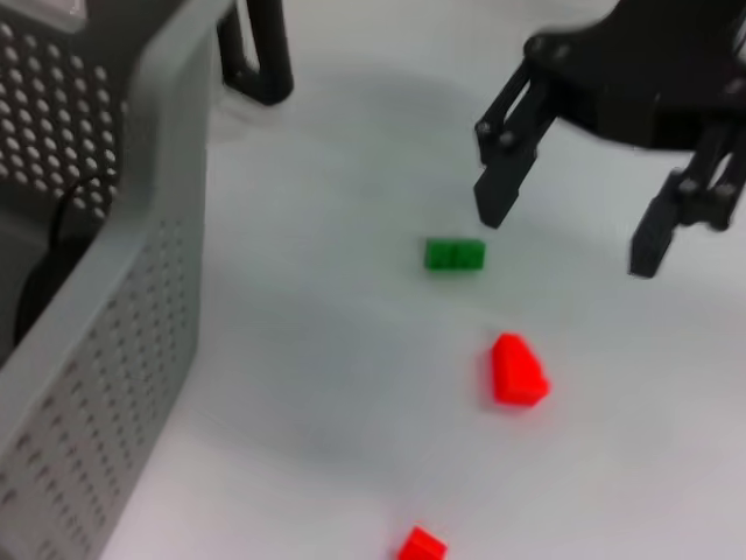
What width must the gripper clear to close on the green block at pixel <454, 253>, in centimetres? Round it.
2
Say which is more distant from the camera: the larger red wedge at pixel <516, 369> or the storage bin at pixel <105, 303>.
larger red wedge
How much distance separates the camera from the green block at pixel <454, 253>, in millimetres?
383
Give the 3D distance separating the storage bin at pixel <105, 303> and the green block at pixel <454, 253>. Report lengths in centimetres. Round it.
24
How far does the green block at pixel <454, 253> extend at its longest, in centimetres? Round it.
3
